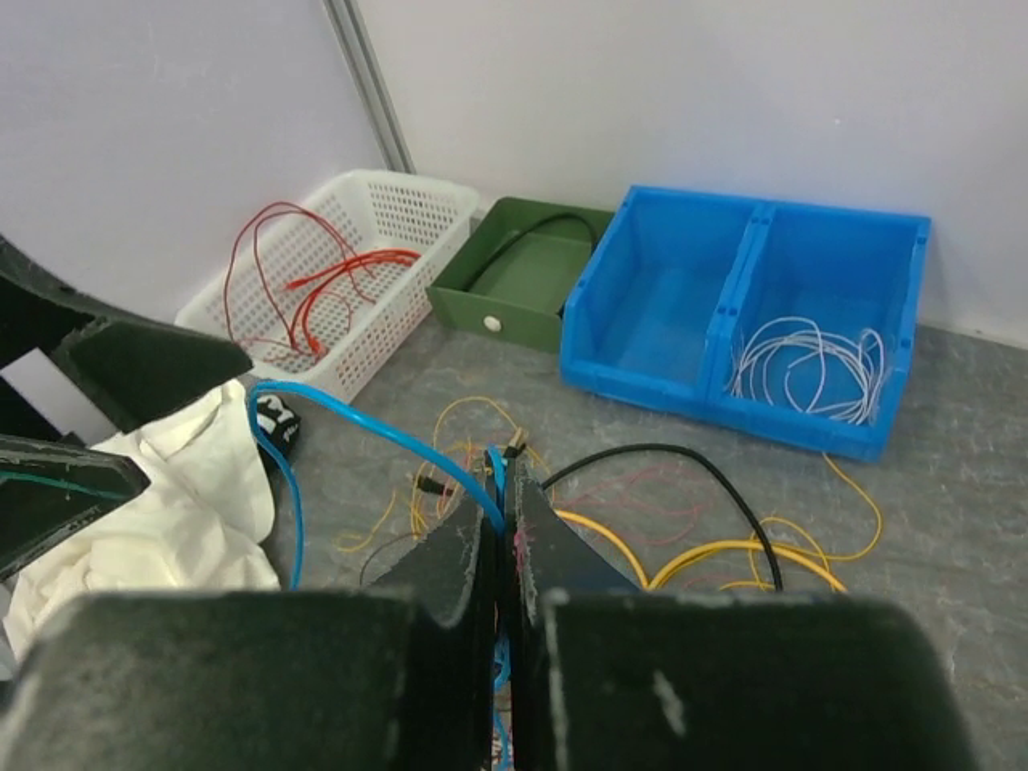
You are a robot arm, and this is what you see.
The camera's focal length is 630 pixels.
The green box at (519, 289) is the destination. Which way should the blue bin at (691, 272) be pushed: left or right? left
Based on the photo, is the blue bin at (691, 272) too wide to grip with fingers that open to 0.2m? yes
